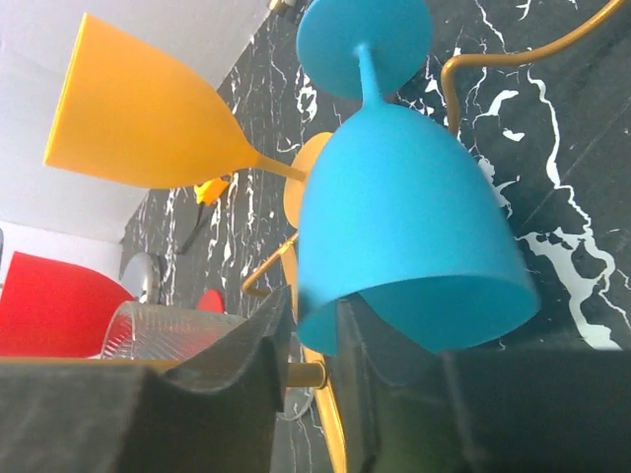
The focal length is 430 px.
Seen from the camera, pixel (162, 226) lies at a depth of 61.7 cm.
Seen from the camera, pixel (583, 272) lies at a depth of 15.6 cm.
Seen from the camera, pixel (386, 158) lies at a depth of 14.1 cm.
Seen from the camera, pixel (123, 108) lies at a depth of 20.7 cm.
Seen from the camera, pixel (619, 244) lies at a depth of 14.9 cm.
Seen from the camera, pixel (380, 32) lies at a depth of 22.0 cm.
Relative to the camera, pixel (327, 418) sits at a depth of 17.9 cm.
